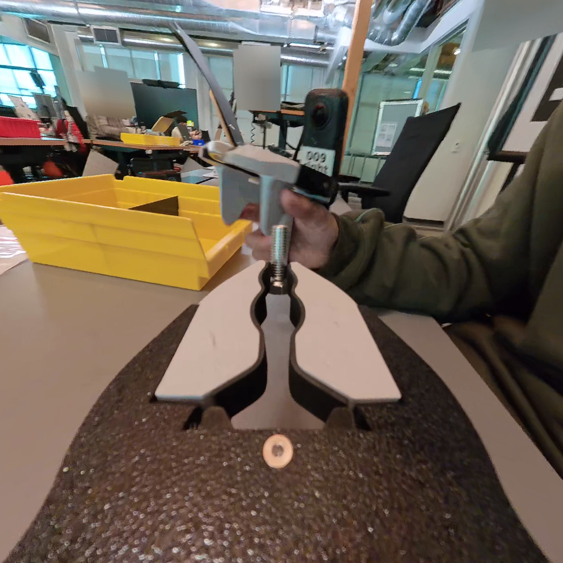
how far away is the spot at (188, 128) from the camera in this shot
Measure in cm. 430.8 cm
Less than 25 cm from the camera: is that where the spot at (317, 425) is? yes
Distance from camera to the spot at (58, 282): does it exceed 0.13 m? yes
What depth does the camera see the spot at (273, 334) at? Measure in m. 0.267 m
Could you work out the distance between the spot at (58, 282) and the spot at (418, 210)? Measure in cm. 441.7 cm
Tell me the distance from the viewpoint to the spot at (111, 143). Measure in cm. 267.9 cm
